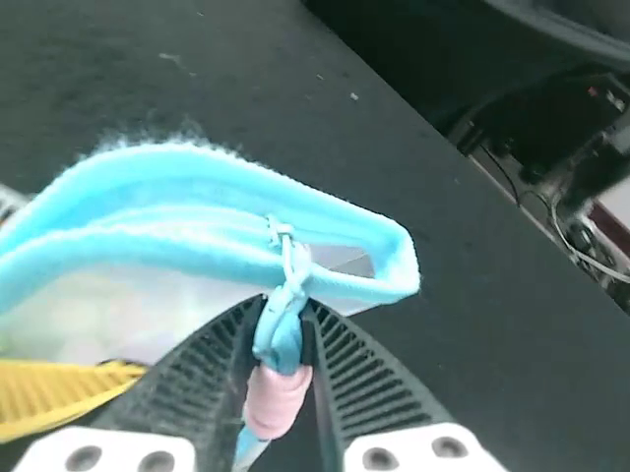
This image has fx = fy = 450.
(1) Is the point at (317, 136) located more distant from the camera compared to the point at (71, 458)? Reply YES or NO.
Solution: YES
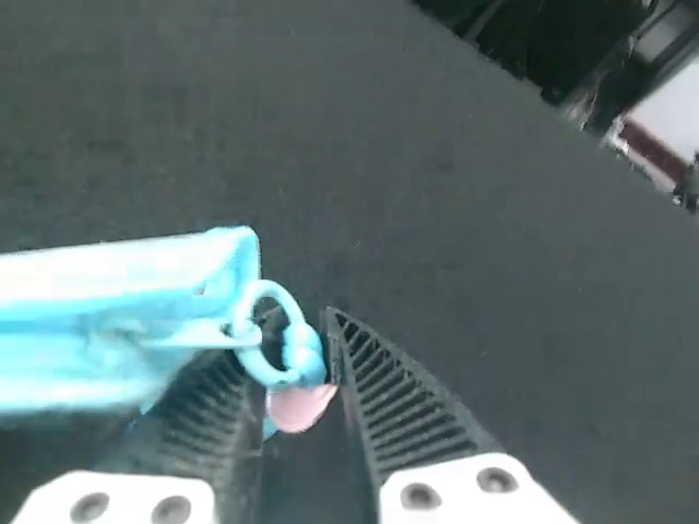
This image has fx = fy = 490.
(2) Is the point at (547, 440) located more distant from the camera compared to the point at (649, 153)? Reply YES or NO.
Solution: NO
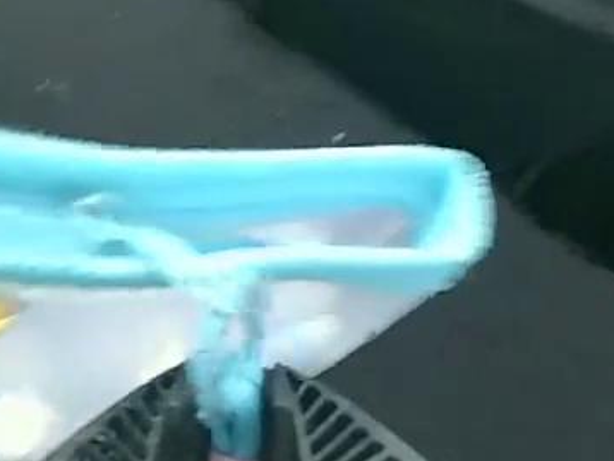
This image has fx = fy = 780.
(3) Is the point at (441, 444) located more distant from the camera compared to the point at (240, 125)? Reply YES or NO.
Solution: NO
